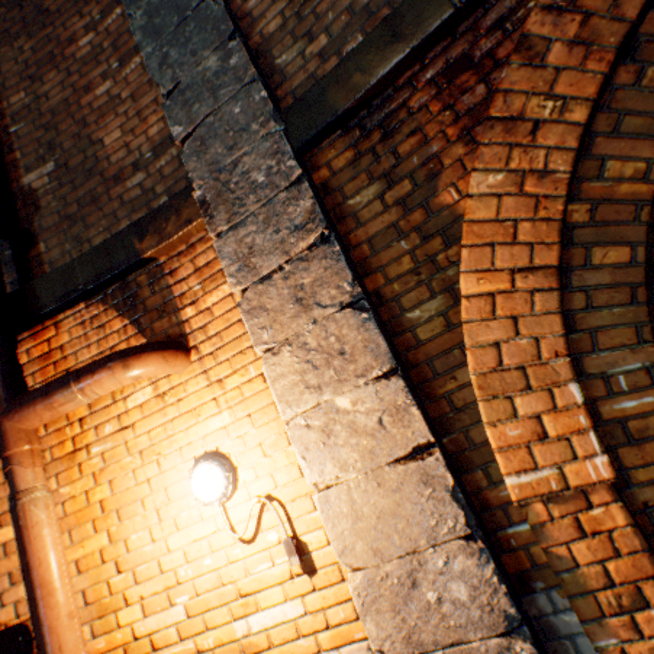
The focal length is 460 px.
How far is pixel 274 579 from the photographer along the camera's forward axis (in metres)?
2.48

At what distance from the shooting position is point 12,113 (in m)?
3.73

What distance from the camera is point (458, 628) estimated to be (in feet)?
6.49

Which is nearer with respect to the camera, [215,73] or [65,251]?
[215,73]

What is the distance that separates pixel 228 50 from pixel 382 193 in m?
1.39

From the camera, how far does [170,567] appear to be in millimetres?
2635

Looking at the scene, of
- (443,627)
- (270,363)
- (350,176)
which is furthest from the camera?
(350,176)

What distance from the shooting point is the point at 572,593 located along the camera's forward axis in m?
1.90

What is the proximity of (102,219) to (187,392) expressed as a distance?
1.48 m

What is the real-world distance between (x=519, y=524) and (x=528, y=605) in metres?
0.34

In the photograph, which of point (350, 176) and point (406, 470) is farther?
point (350, 176)

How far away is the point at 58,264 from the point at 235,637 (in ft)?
8.95

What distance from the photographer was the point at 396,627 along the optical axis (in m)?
2.07

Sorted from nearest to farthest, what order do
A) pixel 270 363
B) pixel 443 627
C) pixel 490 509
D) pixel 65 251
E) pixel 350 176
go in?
1. pixel 443 627
2. pixel 490 509
3. pixel 270 363
4. pixel 350 176
5. pixel 65 251

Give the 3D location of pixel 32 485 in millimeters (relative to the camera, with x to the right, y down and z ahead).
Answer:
(-1670, 897, 2500)

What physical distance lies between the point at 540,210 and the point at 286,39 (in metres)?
1.97

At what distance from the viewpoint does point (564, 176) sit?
202cm

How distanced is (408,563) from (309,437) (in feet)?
2.36

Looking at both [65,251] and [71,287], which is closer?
[71,287]

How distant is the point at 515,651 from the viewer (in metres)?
1.89

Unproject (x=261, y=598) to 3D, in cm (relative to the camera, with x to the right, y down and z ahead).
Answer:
(-36, 148, 247)

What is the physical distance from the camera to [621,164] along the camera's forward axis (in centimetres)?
203

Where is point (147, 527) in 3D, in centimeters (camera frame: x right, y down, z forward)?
(-109, 121, 271)
